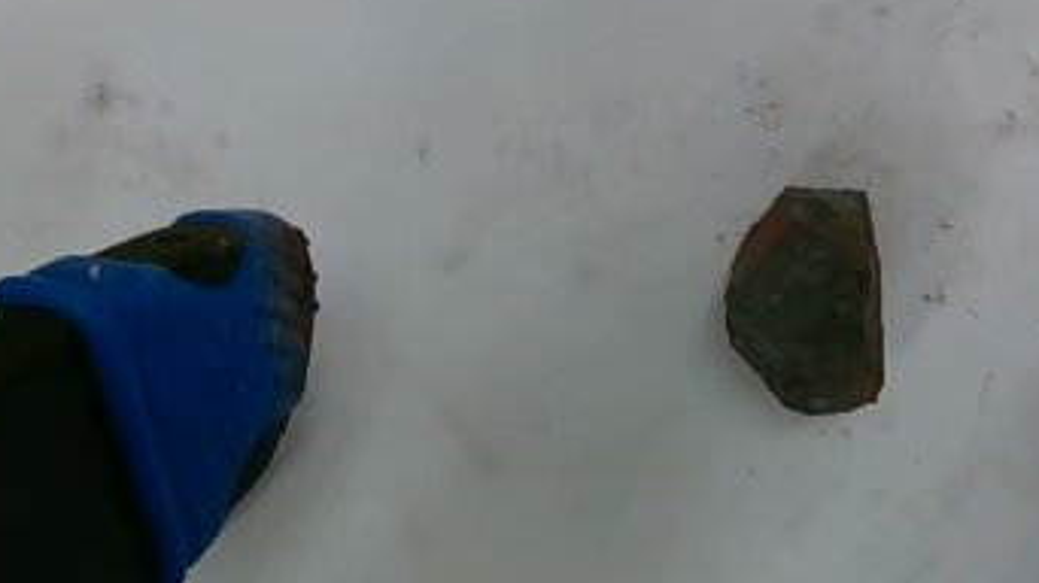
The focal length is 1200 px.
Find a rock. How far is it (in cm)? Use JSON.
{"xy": [806, 296], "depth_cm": 13.9}
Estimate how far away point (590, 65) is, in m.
0.149
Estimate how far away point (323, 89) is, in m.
0.151
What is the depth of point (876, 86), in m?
0.149
